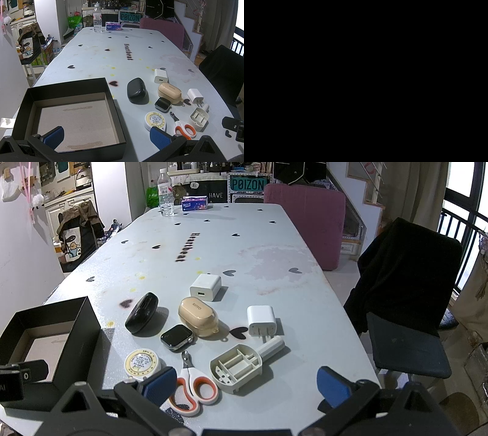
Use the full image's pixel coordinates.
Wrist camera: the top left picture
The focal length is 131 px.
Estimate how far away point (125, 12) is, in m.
1.674
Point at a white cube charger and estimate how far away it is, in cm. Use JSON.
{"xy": [161, 76], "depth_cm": 38.9}
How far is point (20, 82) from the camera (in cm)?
118.9
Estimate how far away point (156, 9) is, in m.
1.495
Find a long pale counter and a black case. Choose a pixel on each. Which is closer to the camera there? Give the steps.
Long pale counter: at (100, 61), depth ≈ 52.1 cm
Black case: at (136, 89), depth ≈ 32.5 cm
Compare the depths: 32.5 < 52.1
Answer: black case
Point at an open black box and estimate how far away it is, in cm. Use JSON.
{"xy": [72, 92], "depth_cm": 31.2}
